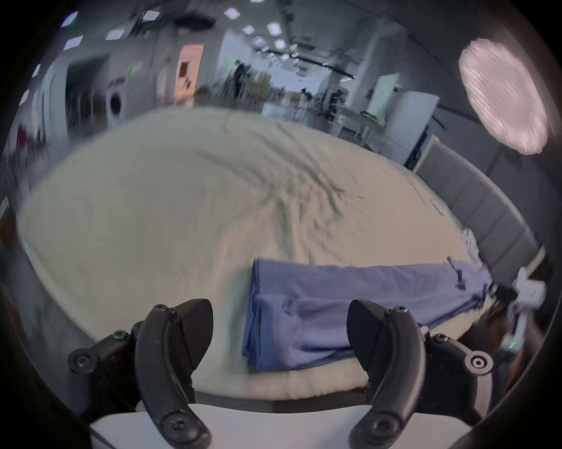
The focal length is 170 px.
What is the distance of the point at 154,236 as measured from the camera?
18.1 centimetres

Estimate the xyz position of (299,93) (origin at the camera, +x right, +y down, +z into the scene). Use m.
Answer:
(0.696, -5.111, 5.151)

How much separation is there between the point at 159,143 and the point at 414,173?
160.7 cm

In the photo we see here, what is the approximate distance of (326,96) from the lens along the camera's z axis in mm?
5104

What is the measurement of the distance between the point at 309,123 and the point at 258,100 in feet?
8.48

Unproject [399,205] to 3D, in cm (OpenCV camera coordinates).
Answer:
(37.6, -6.4, 44.4)

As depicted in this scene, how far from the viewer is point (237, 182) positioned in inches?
11.72

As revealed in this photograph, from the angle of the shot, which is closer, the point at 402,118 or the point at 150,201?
the point at 150,201

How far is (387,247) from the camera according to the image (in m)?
0.28

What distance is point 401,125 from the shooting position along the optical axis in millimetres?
2348

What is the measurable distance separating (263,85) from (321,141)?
21.665ft

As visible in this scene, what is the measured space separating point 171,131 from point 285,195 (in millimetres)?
492

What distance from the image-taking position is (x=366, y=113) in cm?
270.9

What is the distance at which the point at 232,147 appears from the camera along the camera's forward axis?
0.41m

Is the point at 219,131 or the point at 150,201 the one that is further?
the point at 219,131

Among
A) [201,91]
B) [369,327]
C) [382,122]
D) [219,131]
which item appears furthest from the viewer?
[201,91]

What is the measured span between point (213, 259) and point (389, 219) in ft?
1.27

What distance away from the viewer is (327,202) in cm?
32.4

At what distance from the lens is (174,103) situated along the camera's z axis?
3.35 meters

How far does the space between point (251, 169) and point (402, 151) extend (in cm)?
325.9

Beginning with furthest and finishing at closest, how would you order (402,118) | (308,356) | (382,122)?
(382,122), (402,118), (308,356)

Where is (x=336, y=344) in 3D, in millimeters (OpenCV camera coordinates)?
(53, 114, 127)
